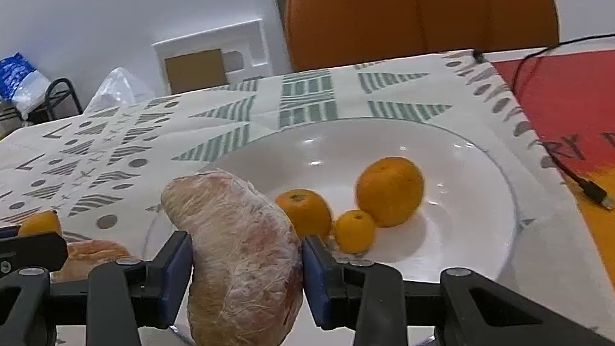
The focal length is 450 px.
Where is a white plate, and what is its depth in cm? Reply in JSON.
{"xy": [464, 221], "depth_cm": 22.3}
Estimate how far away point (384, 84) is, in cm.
44.8
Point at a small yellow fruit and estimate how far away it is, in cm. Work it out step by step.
Pixel: (354, 230)
Opposite edges: (333, 231), (375, 231)
Apparent size = 375 - 333 = 42 px
Physical size ~ 2.4 cm
Depth = focal length * physical size / apparent size = 450 * 2.4 / 42 = 25.7 cm
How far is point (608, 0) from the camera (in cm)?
78.4
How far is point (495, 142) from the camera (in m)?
0.295
